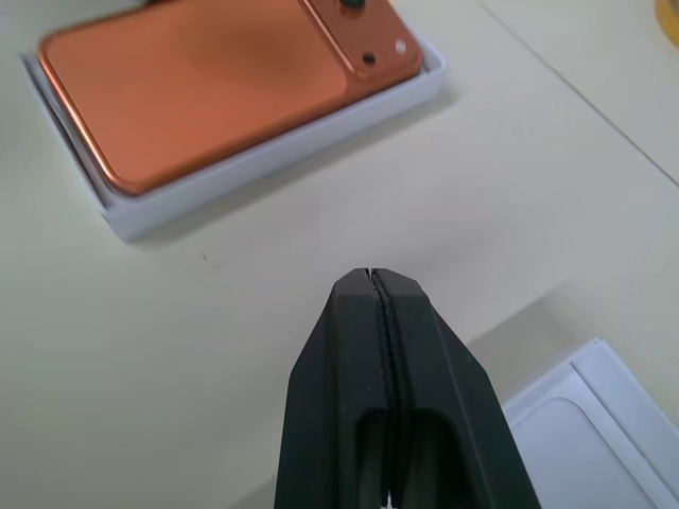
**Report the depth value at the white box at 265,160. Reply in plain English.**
Approximately 19.2 centimeters.

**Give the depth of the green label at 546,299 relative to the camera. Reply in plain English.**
I can't spot any green label.

